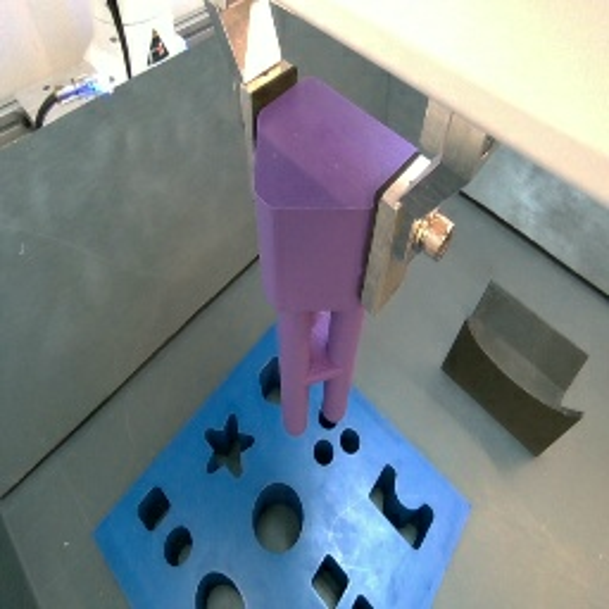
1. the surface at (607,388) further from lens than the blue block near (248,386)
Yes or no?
yes
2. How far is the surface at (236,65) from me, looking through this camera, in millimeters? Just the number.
143
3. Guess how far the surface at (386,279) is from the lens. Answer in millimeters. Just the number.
140
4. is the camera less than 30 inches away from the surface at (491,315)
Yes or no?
yes
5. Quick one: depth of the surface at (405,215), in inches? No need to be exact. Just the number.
5
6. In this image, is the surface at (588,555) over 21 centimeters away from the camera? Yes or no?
yes
